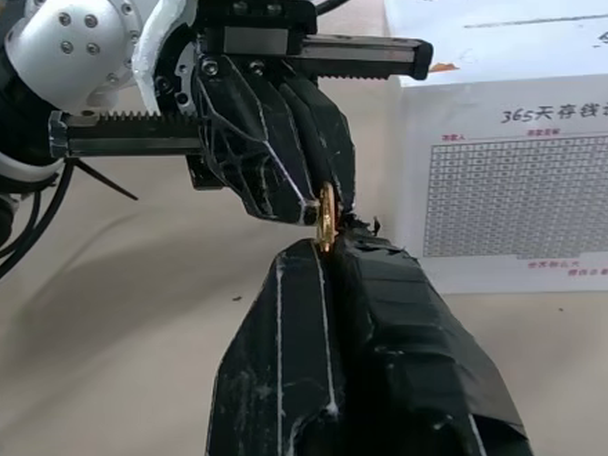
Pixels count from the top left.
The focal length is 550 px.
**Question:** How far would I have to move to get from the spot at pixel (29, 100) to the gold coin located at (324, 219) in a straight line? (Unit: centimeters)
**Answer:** 21.1cm

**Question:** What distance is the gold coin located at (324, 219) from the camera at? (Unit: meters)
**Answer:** 0.099m

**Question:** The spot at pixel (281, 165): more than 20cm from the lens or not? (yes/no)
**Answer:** No

